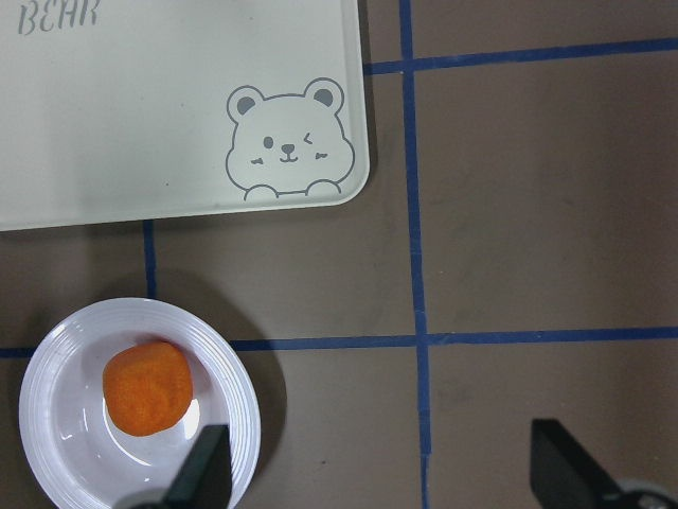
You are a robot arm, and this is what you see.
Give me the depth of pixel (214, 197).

The depth is 0.448 m.

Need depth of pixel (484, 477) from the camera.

Depth: 0.440 m.

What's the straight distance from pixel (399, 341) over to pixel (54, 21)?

Somewhere around 0.433 m.

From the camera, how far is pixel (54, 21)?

0.453 m from the camera.

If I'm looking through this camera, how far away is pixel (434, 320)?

0.436 m.

